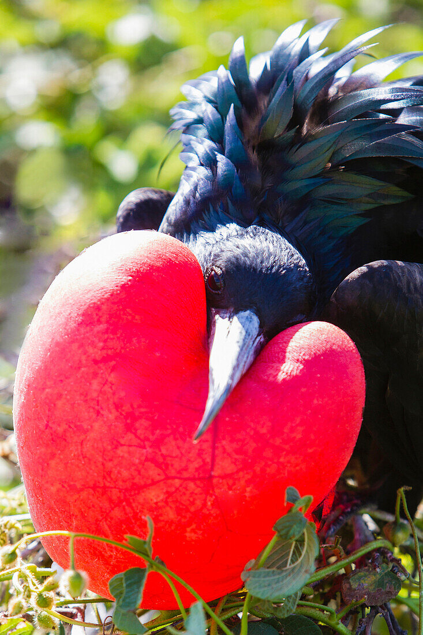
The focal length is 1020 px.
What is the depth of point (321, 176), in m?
0.769
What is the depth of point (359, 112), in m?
0.767
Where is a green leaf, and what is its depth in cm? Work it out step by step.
Position in the image: (284, 567)
Endpoints: (254, 596), (317, 538)
Size in pixels = sqrt((317 - 254)**2 + (596 - 538)**2) = 86 px
Physical size ~ 4.3 cm
Distance from the camera = focal length * physical size / size in pixels = 1020 * 4.3 / 86 = 51.0 cm
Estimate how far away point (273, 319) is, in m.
0.665
